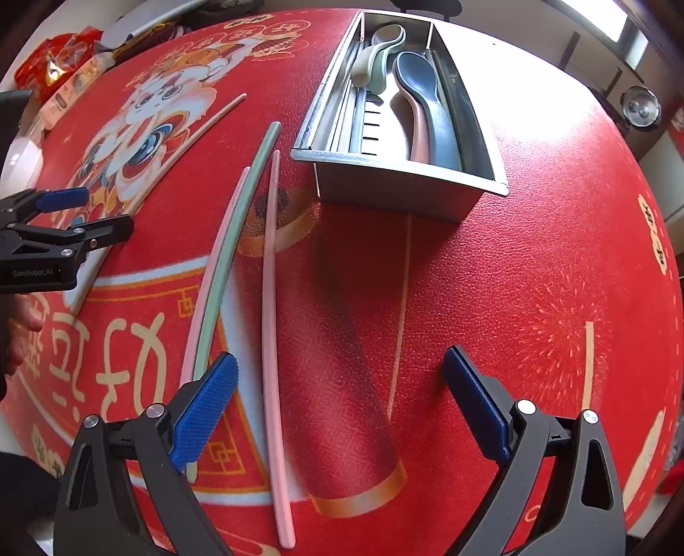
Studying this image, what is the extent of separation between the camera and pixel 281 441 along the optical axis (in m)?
0.102

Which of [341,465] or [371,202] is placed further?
[371,202]

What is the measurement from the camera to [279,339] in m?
0.118

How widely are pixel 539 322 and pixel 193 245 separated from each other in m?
0.201

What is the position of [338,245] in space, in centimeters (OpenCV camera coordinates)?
(0.1, -1.9, 13.1)

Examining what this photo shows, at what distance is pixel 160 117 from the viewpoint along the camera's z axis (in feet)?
0.599

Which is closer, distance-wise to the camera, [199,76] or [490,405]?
[490,405]

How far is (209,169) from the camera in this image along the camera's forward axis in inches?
5.99

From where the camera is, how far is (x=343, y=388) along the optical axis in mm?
111

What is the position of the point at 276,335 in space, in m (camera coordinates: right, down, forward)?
(-0.028, 0.023, 0.119)

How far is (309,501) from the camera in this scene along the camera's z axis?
0.094m

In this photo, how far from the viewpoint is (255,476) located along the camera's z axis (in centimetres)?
9.8

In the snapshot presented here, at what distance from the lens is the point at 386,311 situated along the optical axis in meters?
0.121

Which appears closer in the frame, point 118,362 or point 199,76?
point 118,362

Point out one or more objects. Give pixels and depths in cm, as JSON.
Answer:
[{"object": "green chopstick", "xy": [239, 222], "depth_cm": 13.3}, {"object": "steel utensil tray", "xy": [397, 184], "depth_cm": 11.3}]

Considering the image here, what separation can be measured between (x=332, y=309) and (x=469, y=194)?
0.084 metres

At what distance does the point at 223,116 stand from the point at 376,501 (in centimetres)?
27.8
